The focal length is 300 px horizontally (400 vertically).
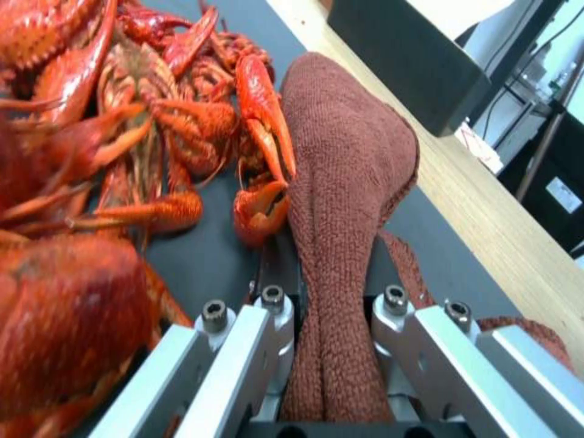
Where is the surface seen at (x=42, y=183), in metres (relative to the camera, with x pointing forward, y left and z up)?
(0.103, 0.087, 0.009)

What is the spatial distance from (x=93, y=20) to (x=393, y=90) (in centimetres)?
39.7

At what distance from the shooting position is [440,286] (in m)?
0.20

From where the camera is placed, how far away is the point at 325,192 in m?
0.11

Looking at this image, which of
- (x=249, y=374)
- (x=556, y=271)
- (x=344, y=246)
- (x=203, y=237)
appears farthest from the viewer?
(x=556, y=271)

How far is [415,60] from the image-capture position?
1.353ft

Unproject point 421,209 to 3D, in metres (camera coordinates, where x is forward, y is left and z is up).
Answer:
(0.259, -0.113, 0.006)

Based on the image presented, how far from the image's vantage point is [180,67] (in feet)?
0.50

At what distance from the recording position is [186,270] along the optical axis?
12.4 centimetres

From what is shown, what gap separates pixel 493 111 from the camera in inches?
52.51

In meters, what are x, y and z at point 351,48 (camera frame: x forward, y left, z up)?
(0.468, -0.093, 0.203)

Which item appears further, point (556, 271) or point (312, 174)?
point (556, 271)

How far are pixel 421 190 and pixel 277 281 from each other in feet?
0.75

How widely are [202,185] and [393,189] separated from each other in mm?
94

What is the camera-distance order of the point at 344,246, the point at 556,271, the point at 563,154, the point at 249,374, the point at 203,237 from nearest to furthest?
the point at 249,374 < the point at 344,246 < the point at 203,237 < the point at 556,271 < the point at 563,154

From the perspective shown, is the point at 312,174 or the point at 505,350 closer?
the point at 505,350

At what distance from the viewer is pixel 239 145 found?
0.15 m

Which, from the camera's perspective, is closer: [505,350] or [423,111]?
[505,350]

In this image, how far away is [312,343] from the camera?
8.9 centimetres

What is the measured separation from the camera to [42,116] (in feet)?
0.37

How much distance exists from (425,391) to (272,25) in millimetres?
337

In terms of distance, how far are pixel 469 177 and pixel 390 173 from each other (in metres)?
0.32

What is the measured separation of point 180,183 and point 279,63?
0.18 metres
